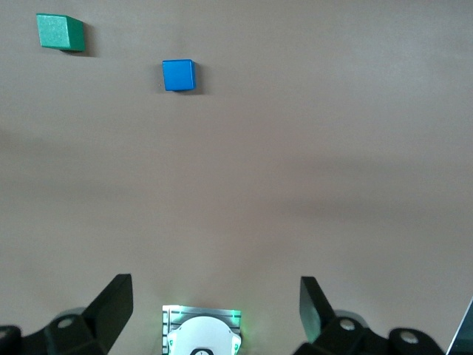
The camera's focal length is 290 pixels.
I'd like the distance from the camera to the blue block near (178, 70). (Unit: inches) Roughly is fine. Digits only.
19
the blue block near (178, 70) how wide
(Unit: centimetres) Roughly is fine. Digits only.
5
